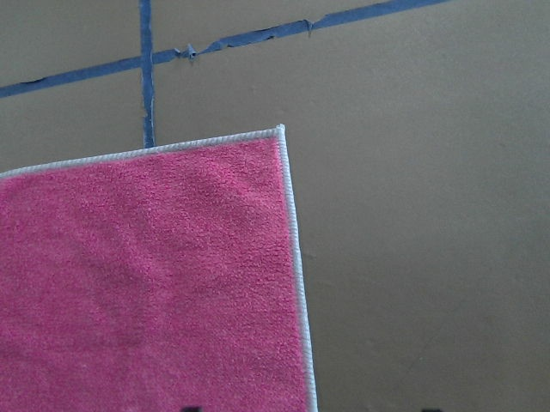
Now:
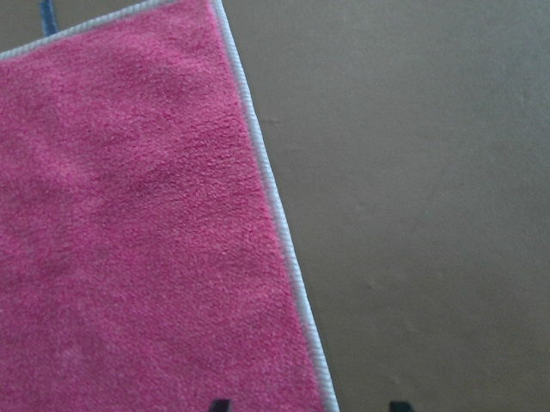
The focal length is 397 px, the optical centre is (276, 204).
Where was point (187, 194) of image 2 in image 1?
[237, 303]
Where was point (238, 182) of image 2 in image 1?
[278, 302]
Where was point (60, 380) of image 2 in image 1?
out of view
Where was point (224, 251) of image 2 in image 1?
[259, 357]
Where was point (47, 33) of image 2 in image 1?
[146, 144]
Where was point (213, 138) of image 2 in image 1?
[264, 262]
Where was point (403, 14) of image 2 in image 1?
[430, 187]
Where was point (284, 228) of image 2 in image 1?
[308, 348]
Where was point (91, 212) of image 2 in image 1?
[162, 302]
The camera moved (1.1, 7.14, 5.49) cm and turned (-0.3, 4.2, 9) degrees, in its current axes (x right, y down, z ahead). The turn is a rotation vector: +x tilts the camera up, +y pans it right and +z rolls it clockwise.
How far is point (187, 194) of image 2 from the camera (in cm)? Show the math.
Same point in image 1: (237, 303)
Lens distortion: small
With the camera's turn undone = (237, 303) rotated by (0.3, -4.2, -9) degrees = (224, 309)
Shift in y = 309 - 194 = 115 px
Pixels from centre = 309 - 204 = 105 px
Depth = (focal length · move down - pixels from centre · move ahead) / shift = (397 · 7.14 - 105 · 5.49) / 115 = (2834.58 - 576.45) / 115 = 2258.13 / 115 = 19.6 cm
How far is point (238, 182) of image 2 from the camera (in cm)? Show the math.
Same point in image 1: (278, 302)
Lens distortion: small
With the camera's turn undone = (278, 302) rotated by (0.3, -4.2, -9) degrees = (264, 301)
Shift in y = 301 - 182 = 119 px
Pixels from centre = 301 - 204 = 97 px
Depth = (focal length · move down - pixels from centre · move ahead) / shift = (397 · 7.14 - 97 · 5.49) / 119 = (2834.58 - 532.53) / 119 = 2302.05 / 119 = 19.3 cm
